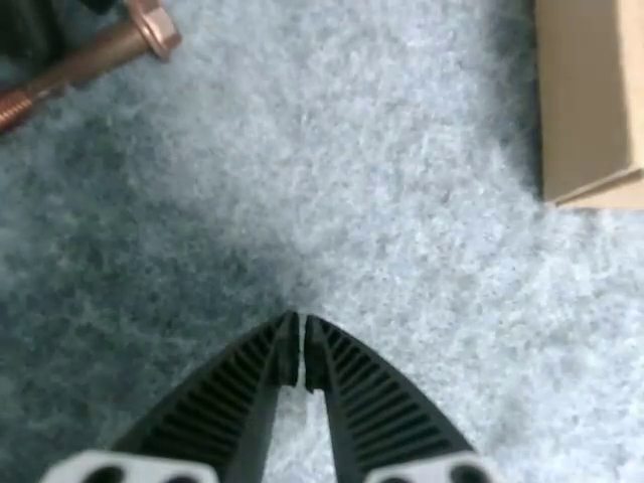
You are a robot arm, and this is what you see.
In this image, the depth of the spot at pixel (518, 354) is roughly 134mm.
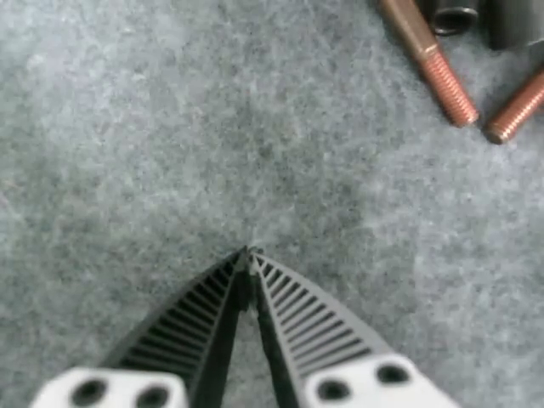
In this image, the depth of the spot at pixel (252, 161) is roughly 136mm.
